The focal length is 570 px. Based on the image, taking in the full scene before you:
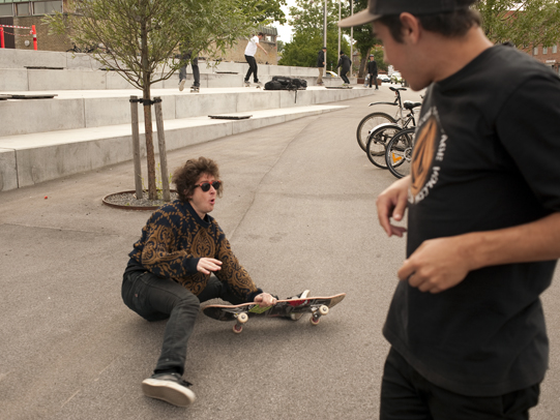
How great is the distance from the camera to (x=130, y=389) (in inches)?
123

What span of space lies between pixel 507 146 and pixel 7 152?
772cm

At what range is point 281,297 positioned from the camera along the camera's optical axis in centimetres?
452

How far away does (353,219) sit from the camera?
6.96 metres

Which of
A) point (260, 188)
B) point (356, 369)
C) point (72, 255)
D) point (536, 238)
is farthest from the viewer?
point (260, 188)

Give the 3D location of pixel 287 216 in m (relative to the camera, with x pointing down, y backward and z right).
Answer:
(0.08, -7.04, 0.09)

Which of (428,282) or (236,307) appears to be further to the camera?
(236,307)

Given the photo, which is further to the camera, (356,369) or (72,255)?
(72,255)

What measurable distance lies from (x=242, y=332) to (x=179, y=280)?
60 cm

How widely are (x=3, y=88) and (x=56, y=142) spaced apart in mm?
6239

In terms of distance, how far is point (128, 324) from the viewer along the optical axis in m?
3.96

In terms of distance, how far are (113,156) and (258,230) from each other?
4711 millimetres

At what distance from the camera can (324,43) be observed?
137 ft

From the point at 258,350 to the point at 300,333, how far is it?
39 cm

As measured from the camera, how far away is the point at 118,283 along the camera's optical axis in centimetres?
467

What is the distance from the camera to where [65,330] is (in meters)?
3.81

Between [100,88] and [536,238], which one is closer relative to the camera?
[536,238]

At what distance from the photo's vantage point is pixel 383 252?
570cm

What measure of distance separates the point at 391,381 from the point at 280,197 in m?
6.40

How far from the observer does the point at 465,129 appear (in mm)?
1314

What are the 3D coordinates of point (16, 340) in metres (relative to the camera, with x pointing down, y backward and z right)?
(0.85, -3.64, -1.71)

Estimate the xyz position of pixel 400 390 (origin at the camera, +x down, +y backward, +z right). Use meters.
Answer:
(0.53, -1.68, 0.35)

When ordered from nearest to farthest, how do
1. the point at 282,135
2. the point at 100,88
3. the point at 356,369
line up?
1. the point at 356,369
2. the point at 282,135
3. the point at 100,88
